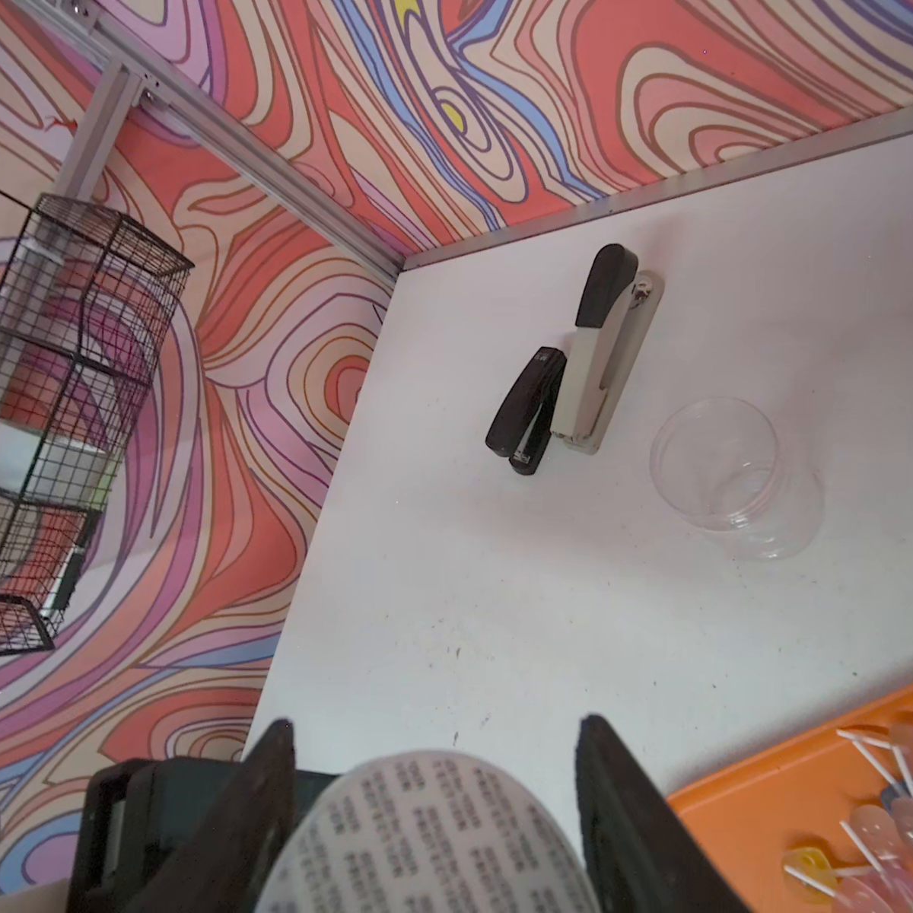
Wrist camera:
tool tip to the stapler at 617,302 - 38 centimetres
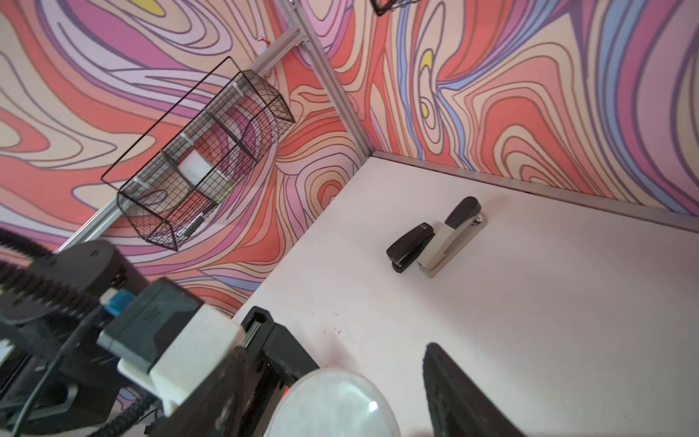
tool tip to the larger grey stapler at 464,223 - 41 centimetres
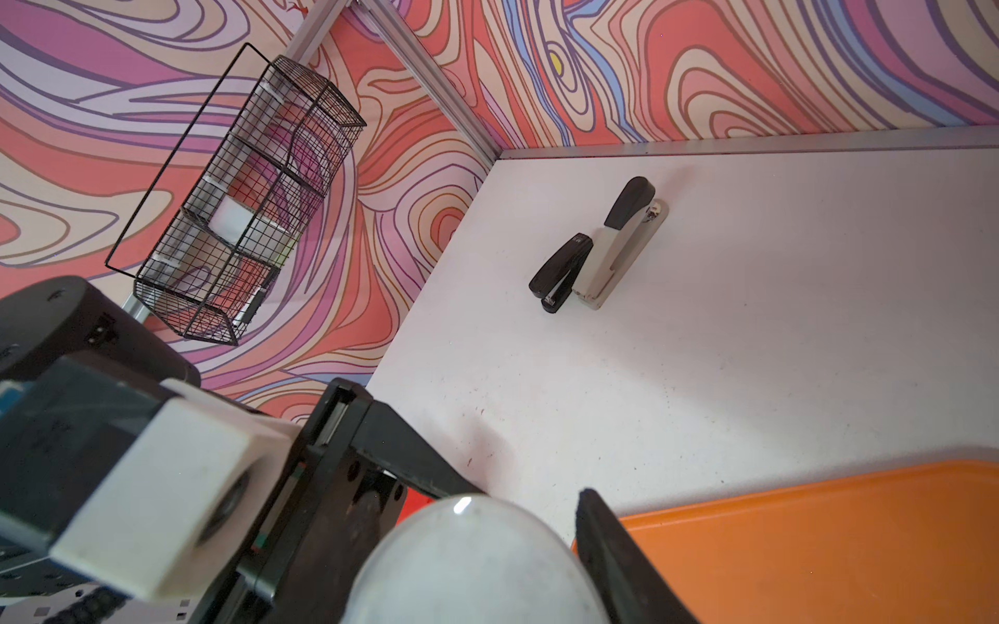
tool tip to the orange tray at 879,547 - 31 centimetres
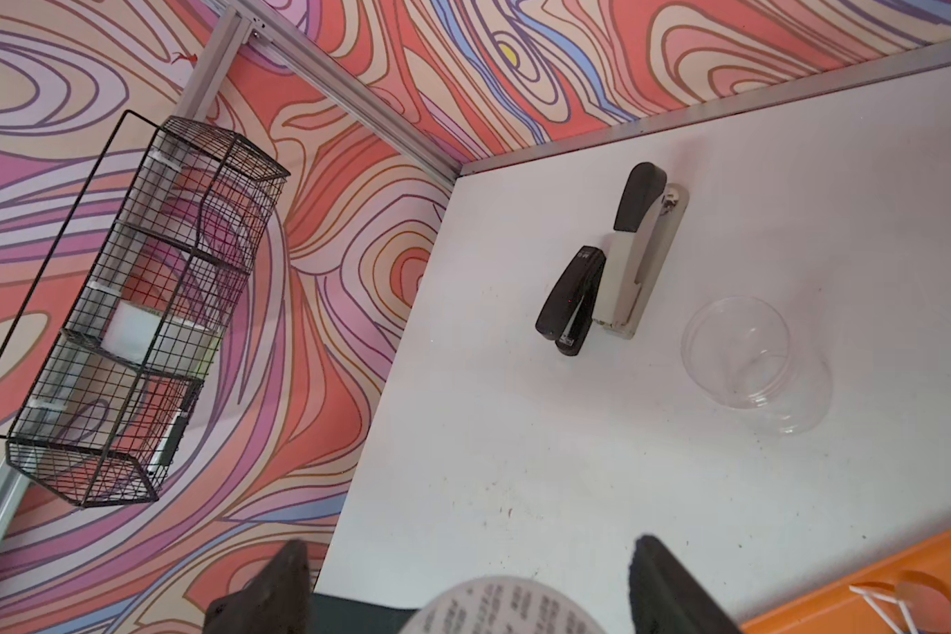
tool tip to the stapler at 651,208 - 40 centimetres
